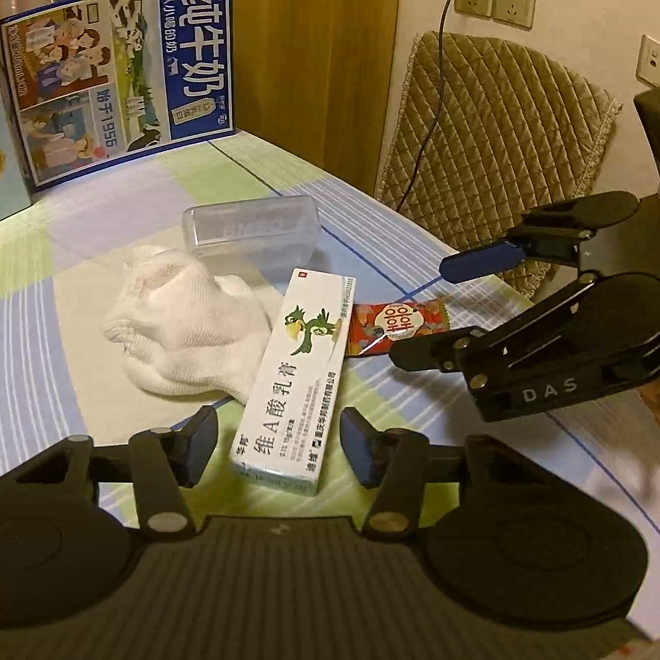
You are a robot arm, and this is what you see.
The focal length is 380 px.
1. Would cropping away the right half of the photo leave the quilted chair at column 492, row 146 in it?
no
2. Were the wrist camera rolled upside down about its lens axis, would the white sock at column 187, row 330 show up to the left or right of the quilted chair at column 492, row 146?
right
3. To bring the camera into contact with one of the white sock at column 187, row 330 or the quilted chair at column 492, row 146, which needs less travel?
the white sock
